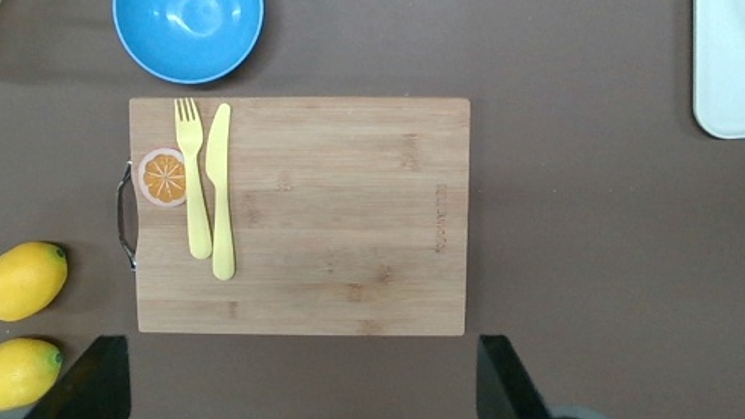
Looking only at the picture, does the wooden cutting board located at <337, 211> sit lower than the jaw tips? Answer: No.
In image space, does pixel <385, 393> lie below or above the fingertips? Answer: Below.
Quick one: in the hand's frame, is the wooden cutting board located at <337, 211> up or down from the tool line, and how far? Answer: 0.057 meters down.
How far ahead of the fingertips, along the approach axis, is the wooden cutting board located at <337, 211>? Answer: Approximately 0.408 meters.
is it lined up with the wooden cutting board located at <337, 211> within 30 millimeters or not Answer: No.
